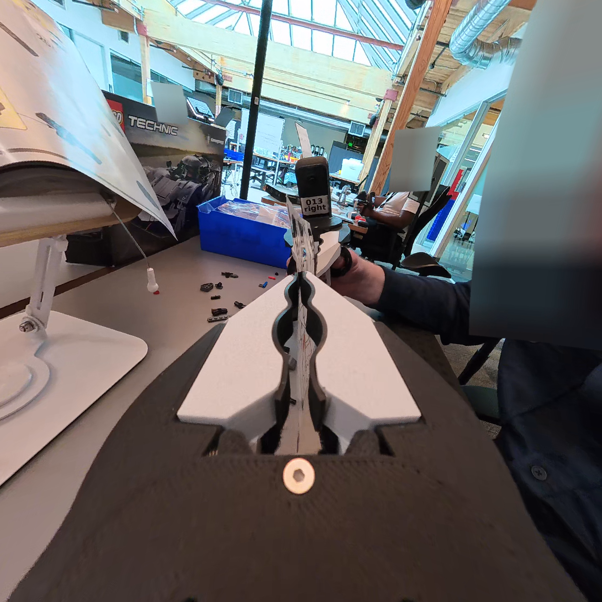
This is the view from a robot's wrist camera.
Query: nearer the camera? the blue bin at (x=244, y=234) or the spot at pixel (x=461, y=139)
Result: the blue bin at (x=244, y=234)
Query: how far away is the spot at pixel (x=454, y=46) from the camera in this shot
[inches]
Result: 125.8 inches
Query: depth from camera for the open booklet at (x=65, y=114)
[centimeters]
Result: 19.1 centimeters
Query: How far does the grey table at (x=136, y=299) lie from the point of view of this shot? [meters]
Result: 0.393 meters
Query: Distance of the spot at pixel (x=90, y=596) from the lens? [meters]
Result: 0.036 meters
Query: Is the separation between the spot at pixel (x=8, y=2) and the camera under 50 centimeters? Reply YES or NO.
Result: YES
